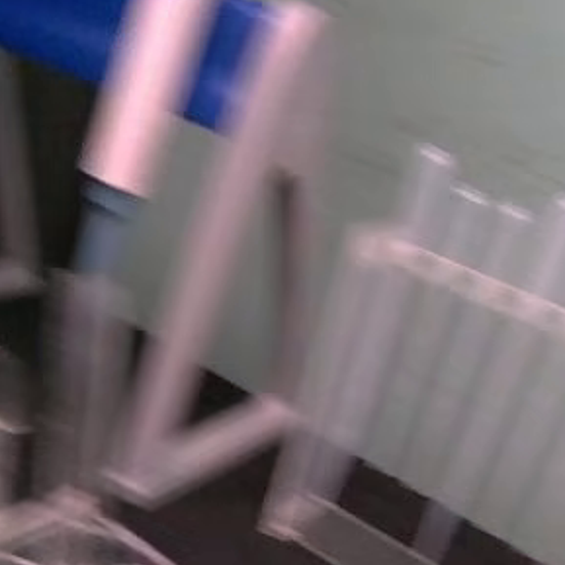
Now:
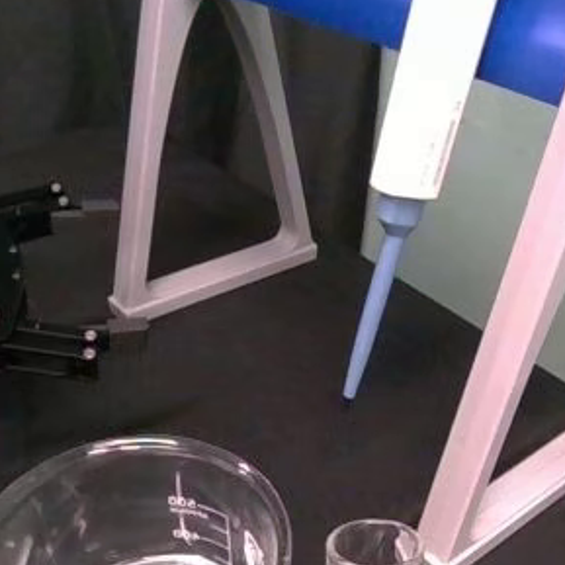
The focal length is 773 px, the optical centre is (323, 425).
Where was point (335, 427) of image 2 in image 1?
[48, 403]
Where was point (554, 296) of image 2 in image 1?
[220, 264]
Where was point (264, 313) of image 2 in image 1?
out of view
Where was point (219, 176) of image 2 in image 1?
out of view
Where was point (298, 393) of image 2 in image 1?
[15, 378]
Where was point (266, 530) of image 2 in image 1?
out of view
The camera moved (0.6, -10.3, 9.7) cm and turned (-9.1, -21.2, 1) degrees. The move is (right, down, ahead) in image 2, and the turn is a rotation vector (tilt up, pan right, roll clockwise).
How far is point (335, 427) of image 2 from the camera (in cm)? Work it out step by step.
Same point in image 1: (48, 403)
Lens distortion: small
Without the rotation = (48, 403) rotated by (9.1, 21.2, -1) degrees = (342, 284)
Shift in y = 284 - 427 = -143 px
Pixels from centre = 284 - 425 = -141 px
Depth = (focal length * move down - pixels from centre * move ahead) / shift = (773 * (-10.3) - (-141) * 9.7) / (-143) = (-7961.9 - (-1367.7)) / (-143) = -6594.2 / (-143) = 46.1 cm
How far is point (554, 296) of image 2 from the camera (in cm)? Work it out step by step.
Same point in image 1: (220, 264)
Lens distortion: small
Without the rotation = (220, 264) rotated by (9.1, 21.2, -1) degrees = (509, 124)
Shift in y = 124 - 296 = -172 px
Pixels from centre = 124 - 425 = -301 px
Depth = (focal length * move down - pixels from centre * move ahead) / shift = (773 * (-10.3) - (-301) * 9.7) / (-172) = (-7961.9 - (-2919.7)) / (-172) = -5042.2 / (-172) = 29.3 cm
